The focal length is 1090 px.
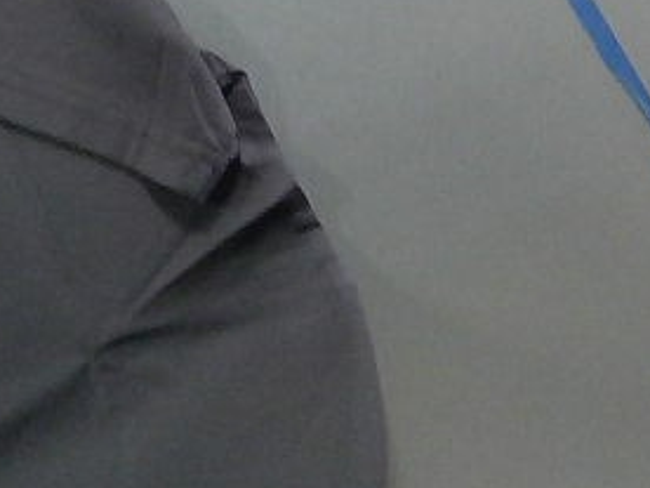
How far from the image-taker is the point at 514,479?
43.4 cm

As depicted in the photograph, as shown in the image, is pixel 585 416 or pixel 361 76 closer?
pixel 585 416

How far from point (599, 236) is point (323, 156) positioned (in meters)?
0.117

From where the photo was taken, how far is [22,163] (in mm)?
467

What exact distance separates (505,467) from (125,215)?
0.601 feet

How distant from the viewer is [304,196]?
0.457m

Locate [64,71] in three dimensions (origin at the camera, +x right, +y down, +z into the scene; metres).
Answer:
(-0.115, -0.076, 0.473)

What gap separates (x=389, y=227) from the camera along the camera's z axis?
45.3 cm

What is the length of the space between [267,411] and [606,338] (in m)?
0.137

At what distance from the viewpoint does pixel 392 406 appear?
441mm

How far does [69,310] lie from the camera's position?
45.5 centimetres

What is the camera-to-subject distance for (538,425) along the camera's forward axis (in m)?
0.436

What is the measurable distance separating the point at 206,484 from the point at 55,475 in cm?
6.1

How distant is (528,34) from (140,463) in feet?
0.784

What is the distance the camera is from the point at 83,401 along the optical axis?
1.470ft

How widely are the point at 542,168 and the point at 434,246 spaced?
0.056 m

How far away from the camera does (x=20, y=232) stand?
46.2 centimetres

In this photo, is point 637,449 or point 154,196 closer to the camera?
point 637,449

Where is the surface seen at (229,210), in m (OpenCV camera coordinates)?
(-0.040, -0.014, 0.457)

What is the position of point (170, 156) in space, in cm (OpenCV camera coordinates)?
(-6.6, -3.7, 46.3)
